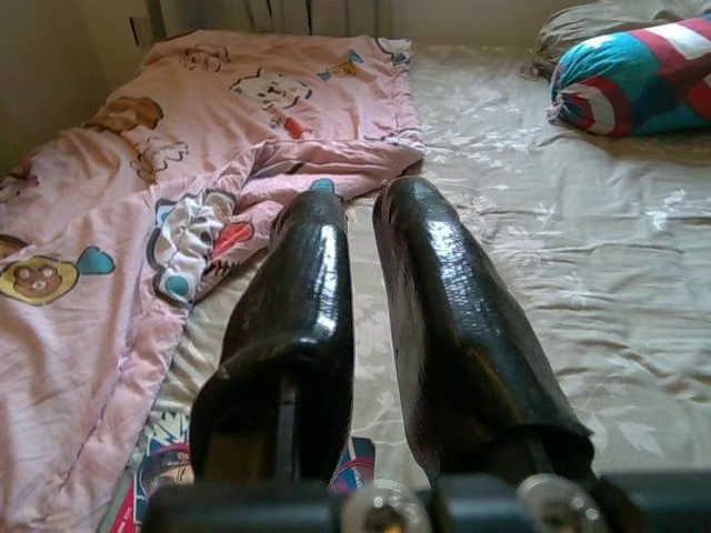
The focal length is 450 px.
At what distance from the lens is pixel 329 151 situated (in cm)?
74.9

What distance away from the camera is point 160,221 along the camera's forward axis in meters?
0.584

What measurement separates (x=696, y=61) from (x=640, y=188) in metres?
0.280

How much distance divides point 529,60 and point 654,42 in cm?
43.0

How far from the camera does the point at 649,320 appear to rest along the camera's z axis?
0.563 meters

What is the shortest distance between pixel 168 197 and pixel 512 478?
0.636m

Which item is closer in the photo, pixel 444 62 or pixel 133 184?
pixel 133 184

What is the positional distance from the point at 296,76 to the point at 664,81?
778 millimetres

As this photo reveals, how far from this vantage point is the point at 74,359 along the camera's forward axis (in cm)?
44.4

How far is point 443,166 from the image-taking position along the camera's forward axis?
83.0 cm

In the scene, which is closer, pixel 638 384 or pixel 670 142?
pixel 638 384

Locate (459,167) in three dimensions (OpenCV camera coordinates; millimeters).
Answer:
(201, -179, 828)

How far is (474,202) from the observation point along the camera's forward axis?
29.40 inches

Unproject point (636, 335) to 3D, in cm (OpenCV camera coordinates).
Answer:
(35.1, 9.1, 54.2)

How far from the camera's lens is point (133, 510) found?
1.192 ft

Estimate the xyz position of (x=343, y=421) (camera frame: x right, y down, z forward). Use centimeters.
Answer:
(-0.2, 2.9, 8.0)

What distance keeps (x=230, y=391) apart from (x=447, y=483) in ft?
0.117

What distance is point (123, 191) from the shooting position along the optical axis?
0.685 metres

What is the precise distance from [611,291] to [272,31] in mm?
1234

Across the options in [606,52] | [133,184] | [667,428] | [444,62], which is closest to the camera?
[667,428]

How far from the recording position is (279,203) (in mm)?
648

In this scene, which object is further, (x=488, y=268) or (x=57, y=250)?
(x=57, y=250)

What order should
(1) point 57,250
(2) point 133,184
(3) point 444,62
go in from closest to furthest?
(1) point 57,250 < (2) point 133,184 < (3) point 444,62
